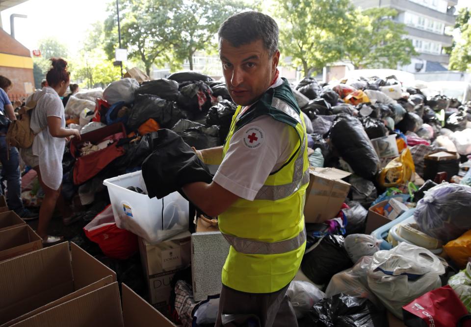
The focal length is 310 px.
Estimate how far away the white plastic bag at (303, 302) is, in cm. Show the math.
Edges: (296, 318), (323, 292)
Real span ≈ 25.2 cm
Span in the image = √((323 - 296)² + (318 - 292)²) = 37 px
Depth = focal length × real span / span in the image = 310 × 25.2 / 37 = 211.1 cm
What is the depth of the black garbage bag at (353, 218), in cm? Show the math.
Edges: (353, 200), (353, 233)
Real span ≈ 34.6 cm
Span in the image = 233 - 200 = 33 px
Depth = focal length × real span / span in the image = 310 × 34.6 / 33 = 325.0 cm
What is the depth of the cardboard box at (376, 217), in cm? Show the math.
Edges: (387, 200), (365, 233)
Real span ≈ 40.4 cm
Span in the image = √((387 - 365)² + (233 - 200)²) = 40 px
Depth = focal length × real span / span in the image = 310 × 40.4 / 40 = 313.1 cm
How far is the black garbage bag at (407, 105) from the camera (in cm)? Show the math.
Edges: (400, 98), (414, 110)
Real span ≈ 37.3 cm
Span in the image = √((414 - 400)² + (110 - 98)²) = 18 px
Depth = focal length × real span / span in the image = 310 × 37.3 / 18 = 642.4 cm
